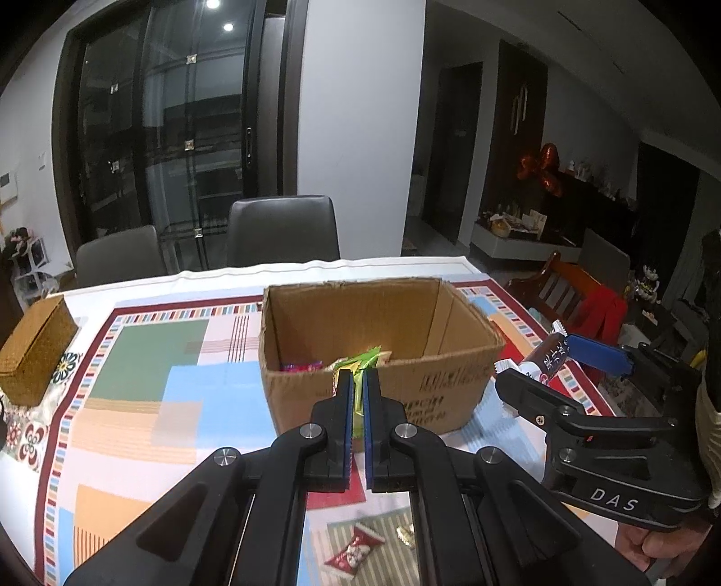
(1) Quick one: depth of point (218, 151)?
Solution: about 113.0 cm
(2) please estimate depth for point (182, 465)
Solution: about 24.7 cm
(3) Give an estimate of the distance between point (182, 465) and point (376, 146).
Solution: about 140.7 cm
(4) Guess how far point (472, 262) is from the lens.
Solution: about 248.8 cm
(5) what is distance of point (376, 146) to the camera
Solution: about 120.6 cm
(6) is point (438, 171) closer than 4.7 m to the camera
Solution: yep
